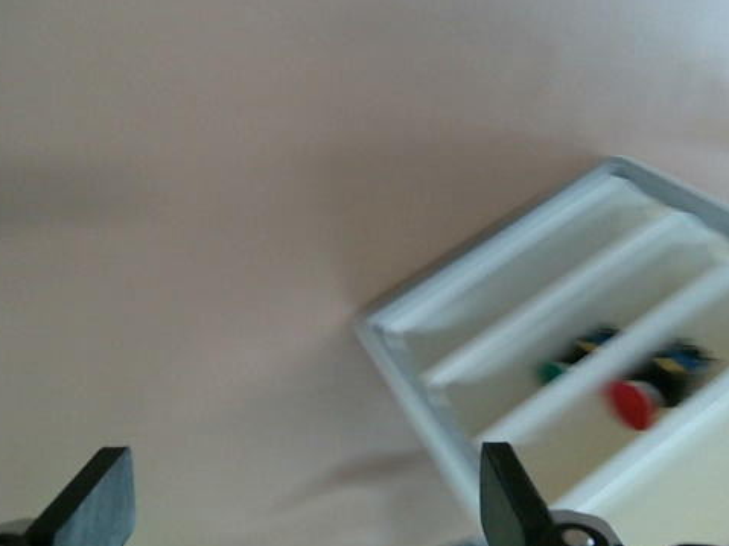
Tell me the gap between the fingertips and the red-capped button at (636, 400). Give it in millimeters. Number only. 333
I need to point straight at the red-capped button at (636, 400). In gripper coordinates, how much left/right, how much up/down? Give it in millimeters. 214 to the right / 76 down
